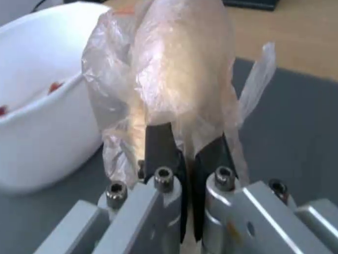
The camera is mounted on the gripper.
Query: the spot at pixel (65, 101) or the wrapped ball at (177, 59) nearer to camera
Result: wrapped ball at (177, 59)
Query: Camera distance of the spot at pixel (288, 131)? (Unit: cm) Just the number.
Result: 28.6
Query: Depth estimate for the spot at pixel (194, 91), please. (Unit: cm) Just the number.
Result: 11.5
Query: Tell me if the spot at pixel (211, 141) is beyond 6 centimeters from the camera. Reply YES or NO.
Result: YES
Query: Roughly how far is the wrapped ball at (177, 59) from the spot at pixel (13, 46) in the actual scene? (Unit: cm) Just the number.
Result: 35.0
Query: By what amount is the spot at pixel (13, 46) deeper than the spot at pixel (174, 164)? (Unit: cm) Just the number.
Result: 25.5
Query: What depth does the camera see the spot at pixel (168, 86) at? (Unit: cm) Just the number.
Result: 11.5
